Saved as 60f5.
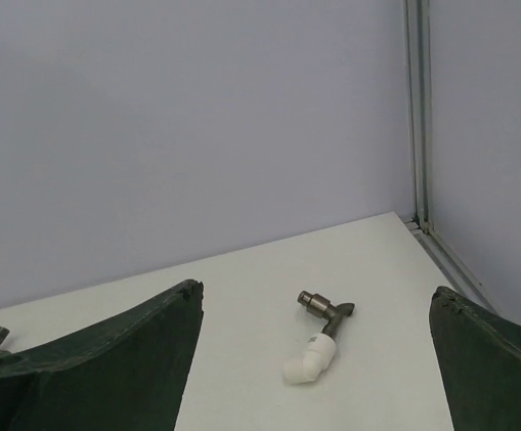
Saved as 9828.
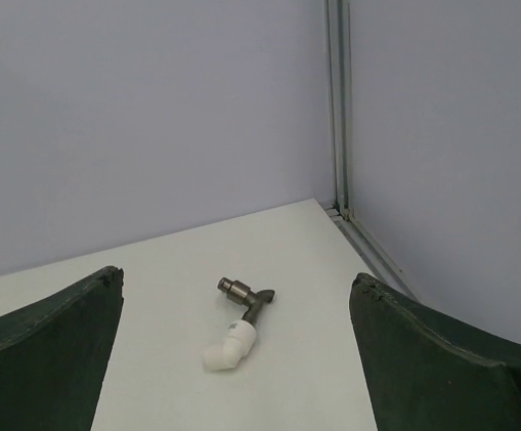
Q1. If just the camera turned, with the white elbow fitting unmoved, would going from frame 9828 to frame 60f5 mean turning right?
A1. No

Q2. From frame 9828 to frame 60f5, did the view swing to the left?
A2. Yes

